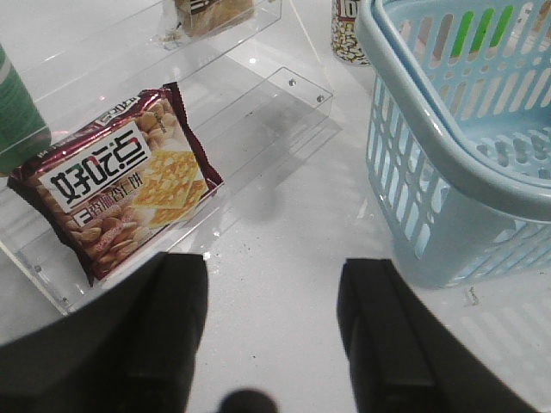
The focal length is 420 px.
Camera distance of pixel [384, 224] (metres)?
0.419m
Distance of pixel [218, 291] from camera < 0.2m?
no
Quick sanity check: pixel [294, 309] more than 0.5m out from the camera?
no
Measured from the camera, is pixel [453, 350] farther than pixel [504, 361]?
no
Please tell me the depth of pixel [30, 145] as seen from the camera. Measure in metres.
0.315m
